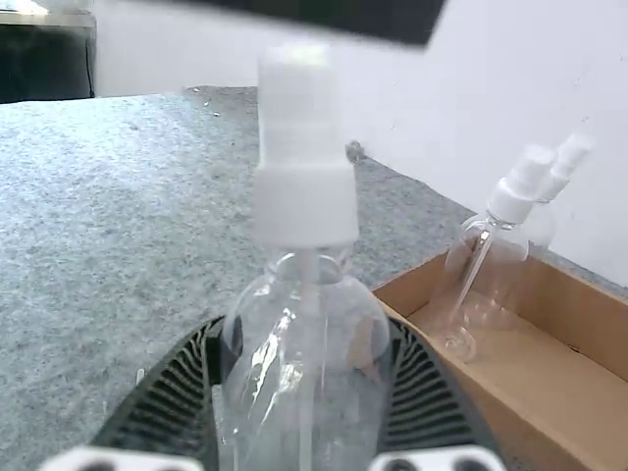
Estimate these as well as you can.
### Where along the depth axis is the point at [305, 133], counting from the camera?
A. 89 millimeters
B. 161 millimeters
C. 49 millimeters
A

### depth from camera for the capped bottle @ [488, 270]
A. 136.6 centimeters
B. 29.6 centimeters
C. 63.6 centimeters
B

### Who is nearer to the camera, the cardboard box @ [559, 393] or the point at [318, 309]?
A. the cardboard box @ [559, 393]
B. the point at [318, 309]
B

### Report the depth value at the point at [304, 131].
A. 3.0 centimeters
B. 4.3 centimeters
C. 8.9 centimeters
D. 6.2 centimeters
C

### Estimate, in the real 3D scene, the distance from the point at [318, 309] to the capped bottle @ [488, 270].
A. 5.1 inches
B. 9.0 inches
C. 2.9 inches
B

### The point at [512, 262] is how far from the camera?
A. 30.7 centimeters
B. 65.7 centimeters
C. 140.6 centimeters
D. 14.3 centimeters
A

